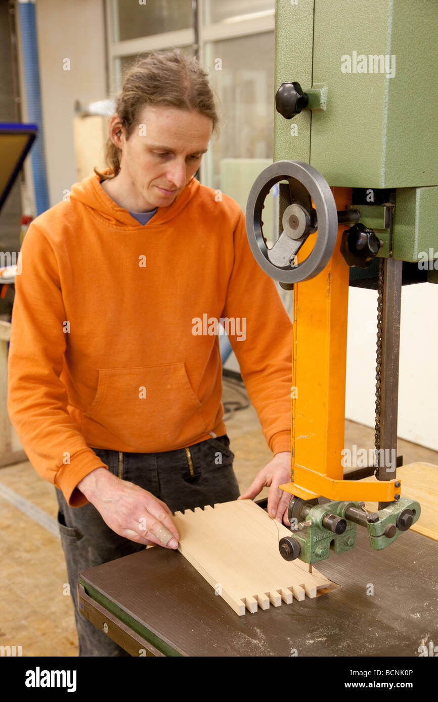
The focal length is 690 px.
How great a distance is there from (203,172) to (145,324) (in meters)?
3.94

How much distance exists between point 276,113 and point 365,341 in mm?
3167

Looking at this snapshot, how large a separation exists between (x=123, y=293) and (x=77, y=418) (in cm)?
31

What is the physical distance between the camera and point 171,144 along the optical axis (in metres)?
1.40

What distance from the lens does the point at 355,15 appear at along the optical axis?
2.83ft

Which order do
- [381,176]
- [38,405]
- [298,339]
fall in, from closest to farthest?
[381,176] < [298,339] < [38,405]

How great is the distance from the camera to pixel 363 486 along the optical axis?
0.98 m

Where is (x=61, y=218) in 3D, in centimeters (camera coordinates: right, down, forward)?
(-35, -29, 151)

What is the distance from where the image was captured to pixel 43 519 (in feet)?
10.5

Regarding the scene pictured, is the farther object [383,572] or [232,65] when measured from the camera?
[232,65]

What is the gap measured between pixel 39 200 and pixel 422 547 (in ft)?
12.5

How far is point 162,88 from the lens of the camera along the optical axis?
143 centimetres

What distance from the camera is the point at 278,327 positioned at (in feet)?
5.51

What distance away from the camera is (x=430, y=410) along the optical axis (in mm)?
3818

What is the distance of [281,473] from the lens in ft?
4.69

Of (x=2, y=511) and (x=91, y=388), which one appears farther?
(x=2, y=511)

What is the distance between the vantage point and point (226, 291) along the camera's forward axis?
170cm

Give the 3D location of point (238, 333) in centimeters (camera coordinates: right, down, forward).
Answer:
(5, -4, 171)

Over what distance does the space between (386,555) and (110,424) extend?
67 cm

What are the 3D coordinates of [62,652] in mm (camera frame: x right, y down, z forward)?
(-523, 1008, 2295)

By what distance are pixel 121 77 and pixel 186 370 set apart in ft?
2.30

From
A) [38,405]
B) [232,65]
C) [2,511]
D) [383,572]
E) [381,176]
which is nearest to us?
[381,176]
